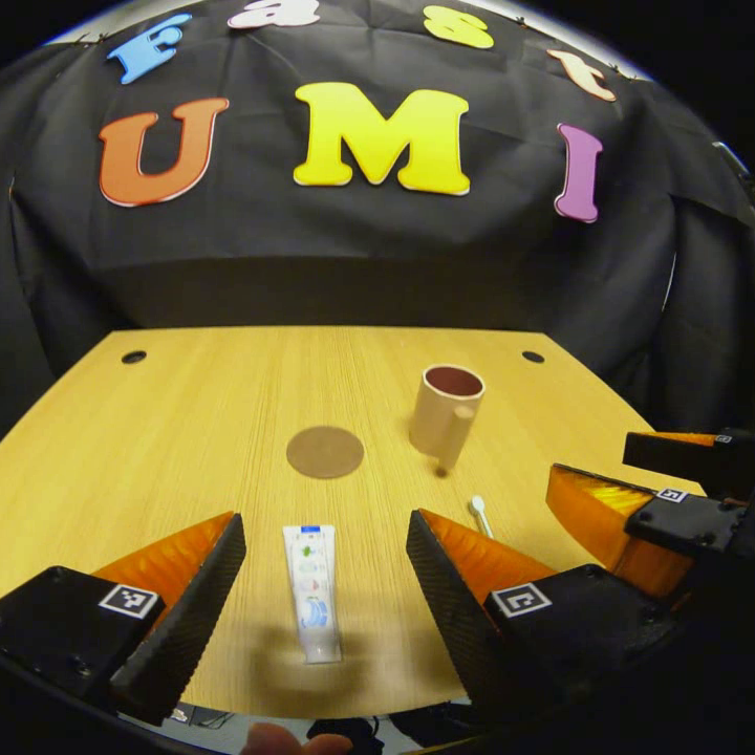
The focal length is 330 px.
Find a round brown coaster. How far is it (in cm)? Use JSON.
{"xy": [325, 452], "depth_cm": 37.9}
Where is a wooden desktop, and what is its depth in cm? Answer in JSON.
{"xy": [156, 440], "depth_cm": 37.8}
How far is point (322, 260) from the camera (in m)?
0.60
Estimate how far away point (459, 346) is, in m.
0.62
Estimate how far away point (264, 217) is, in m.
0.54
